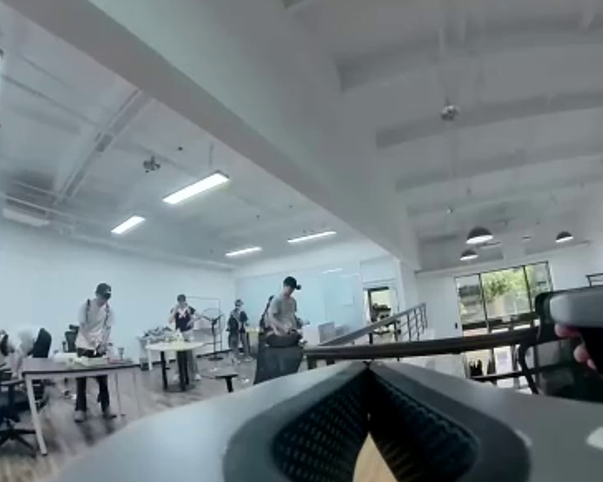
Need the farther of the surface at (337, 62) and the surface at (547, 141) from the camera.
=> The surface at (547, 141)
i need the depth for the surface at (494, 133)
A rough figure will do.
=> 322 centimeters
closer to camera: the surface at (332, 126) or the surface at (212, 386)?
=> The surface at (332, 126)
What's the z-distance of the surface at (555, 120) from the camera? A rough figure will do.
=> 255 centimeters
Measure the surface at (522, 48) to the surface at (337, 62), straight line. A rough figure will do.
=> 219 centimeters
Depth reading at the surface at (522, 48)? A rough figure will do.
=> 167 centimeters
